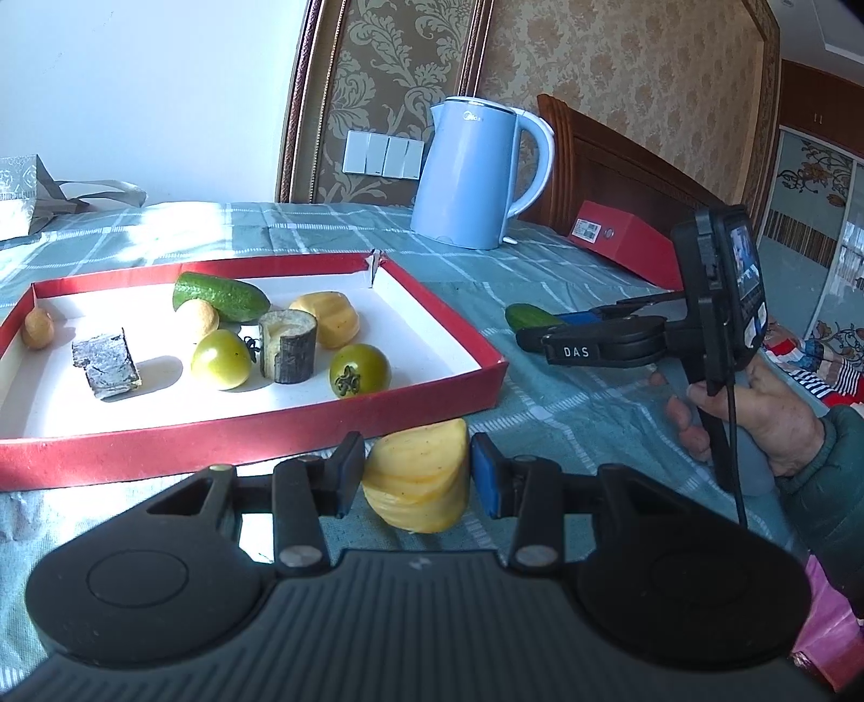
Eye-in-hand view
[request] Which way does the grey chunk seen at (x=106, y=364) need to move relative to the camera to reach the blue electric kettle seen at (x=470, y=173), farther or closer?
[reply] farther
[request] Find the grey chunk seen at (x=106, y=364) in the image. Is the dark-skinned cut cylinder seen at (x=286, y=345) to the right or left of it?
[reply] right
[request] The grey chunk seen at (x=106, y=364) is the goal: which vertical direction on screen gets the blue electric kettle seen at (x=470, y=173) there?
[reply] down
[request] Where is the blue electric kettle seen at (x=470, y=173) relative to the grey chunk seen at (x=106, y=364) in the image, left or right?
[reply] right
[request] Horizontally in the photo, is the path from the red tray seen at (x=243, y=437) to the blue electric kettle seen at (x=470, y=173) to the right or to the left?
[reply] right
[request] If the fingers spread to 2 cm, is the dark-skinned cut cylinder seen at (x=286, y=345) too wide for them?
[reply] yes
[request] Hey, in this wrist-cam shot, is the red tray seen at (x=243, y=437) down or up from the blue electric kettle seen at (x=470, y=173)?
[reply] down
